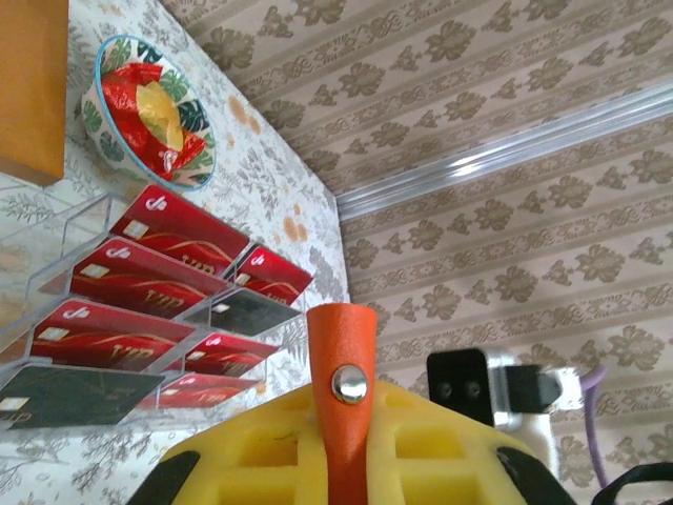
Please determine how far apart pixel x=3, y=259 and pixel x=430, y=39 are. Answer in centimetres. Number only. 55.5
Please determine how far apart pixel x=556, y=389 and pixel x=227, y=19 are. Answer in centimetres. Number only. 52.9
Please determine how far apart pixel x=578, y=254 and pixel x=428, y=254 are. Answer in centimetres. Number only. 25.9
From where this photo was taken, how far away is pixel x=428, y=254, in centimetres? Number only. 80.4
I'd like to know which is nearer the camera: pixel x=3, y=259 or pixel x=556, y=389. pixel x=556, y=389
Where along the depth axis is pixel x=430, y=39, counting from the camera, in centimetres? Number only. 57.1
